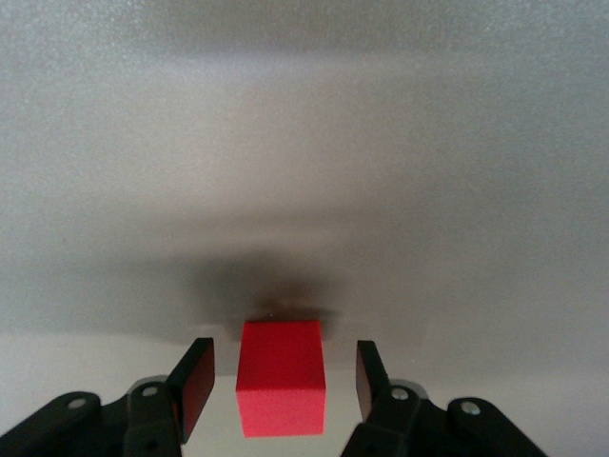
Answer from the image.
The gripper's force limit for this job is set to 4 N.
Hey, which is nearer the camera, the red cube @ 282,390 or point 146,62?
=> point 146,62
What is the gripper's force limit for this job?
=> 4 N
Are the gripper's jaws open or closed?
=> Open
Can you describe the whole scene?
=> Two black gripper fingers reach in from the bottom corners, with a bright red block between them. The block is on a plain, grey, slightly shiny surface with soft shadows and reflections. Nothing else is on the surface in view.
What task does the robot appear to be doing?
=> Picking up or placing a block
